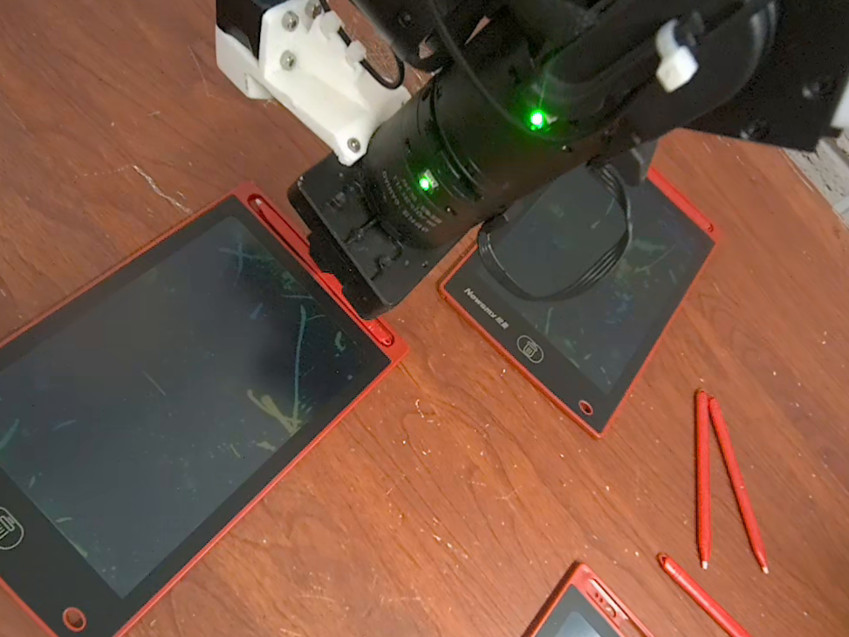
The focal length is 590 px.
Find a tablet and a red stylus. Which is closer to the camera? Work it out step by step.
Tablet: pixel (97, 448), depth ≈ 29.5 cm
Red stylus: pixel (702, 400), depth ≈ 41.7 cm
Compare the depths: 29.5 < 41.7
Closer to the camera: tablet
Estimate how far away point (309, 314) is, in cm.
35.0
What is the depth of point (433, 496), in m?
0.340
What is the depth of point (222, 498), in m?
0.305
